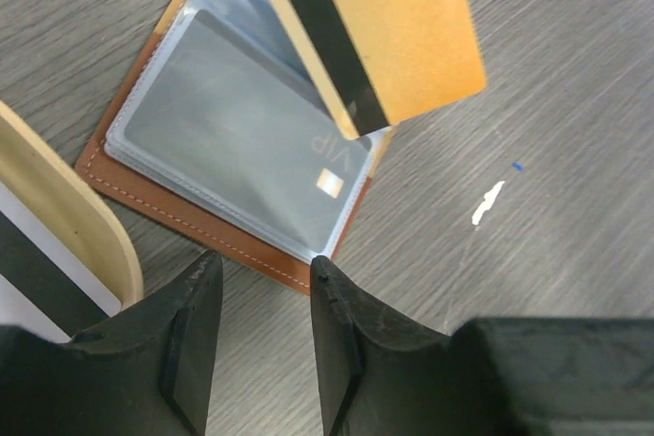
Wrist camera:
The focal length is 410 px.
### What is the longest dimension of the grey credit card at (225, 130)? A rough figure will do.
Somewhere around 9 cm.

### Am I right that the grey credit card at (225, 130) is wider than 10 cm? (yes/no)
no

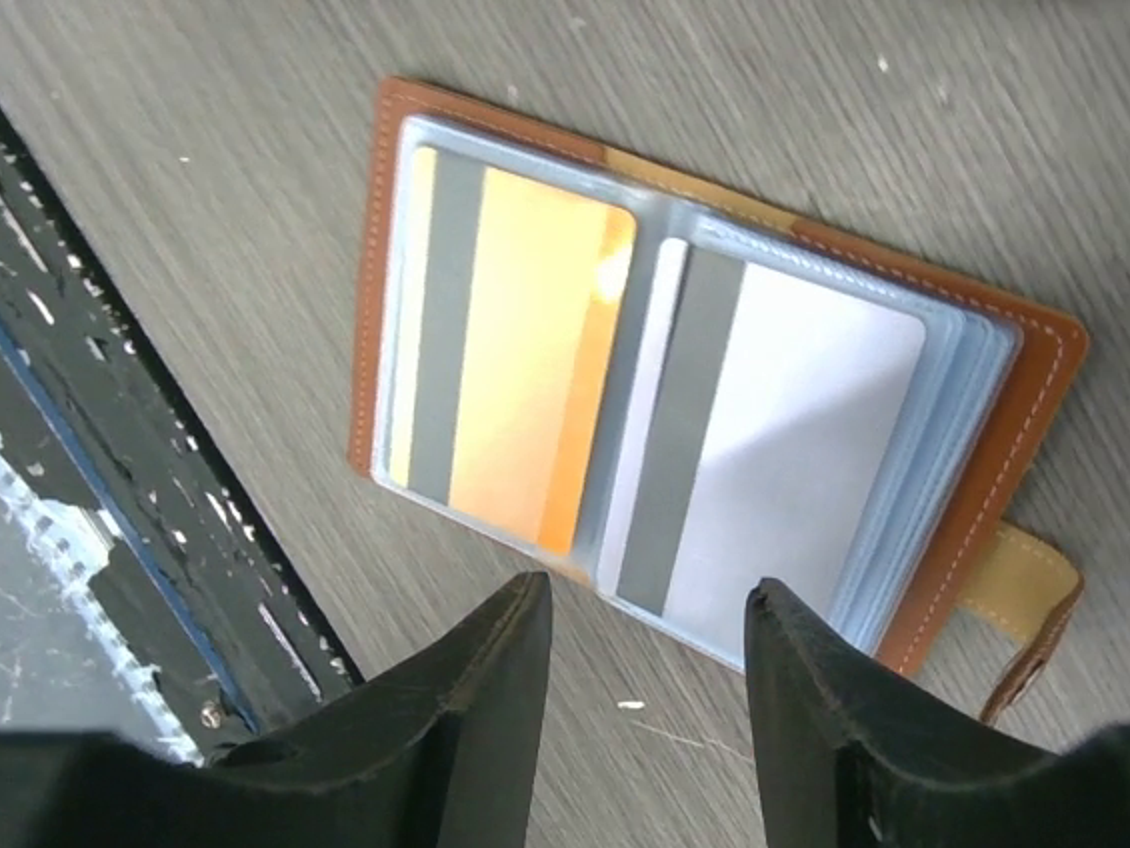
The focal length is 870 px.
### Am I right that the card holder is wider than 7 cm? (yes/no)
yes

